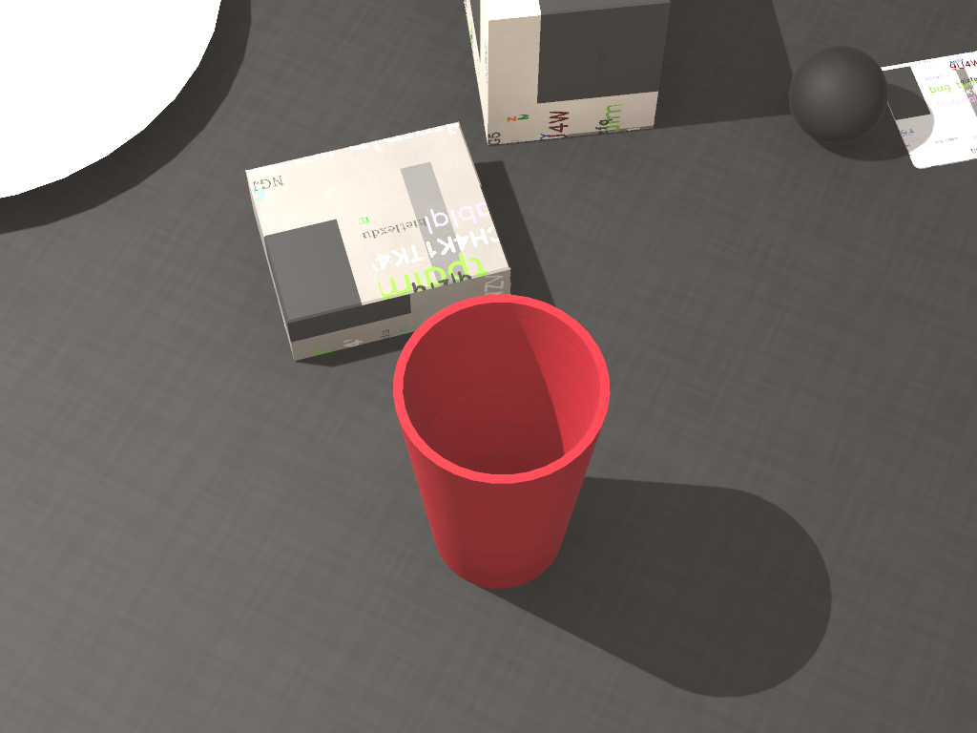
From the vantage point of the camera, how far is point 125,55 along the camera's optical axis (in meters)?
0.731

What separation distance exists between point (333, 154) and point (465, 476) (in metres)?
0.202

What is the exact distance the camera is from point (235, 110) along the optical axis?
726 millimetres

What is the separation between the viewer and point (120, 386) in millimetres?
660

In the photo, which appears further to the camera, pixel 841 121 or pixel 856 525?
pixel 841 121

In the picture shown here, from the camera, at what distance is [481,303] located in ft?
1.816

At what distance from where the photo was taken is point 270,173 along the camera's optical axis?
0.674 m

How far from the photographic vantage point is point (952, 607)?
0.616 meters

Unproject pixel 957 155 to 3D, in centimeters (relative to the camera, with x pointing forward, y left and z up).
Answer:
(71.5, -19.4, 8.7)

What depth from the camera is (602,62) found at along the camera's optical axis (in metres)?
0.680

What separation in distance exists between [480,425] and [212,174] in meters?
0.179

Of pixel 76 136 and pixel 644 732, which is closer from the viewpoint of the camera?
pixel 644 732

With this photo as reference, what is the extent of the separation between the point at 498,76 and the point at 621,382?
13.0 centimetres

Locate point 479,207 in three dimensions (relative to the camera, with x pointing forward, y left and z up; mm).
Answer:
(666, 3, 61)

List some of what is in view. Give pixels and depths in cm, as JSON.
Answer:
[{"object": "cup", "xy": [500, 420], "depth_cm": 60.9}]

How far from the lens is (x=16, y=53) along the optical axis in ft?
2.412

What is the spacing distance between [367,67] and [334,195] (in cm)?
9.3

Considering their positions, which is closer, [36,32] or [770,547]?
[770,547]
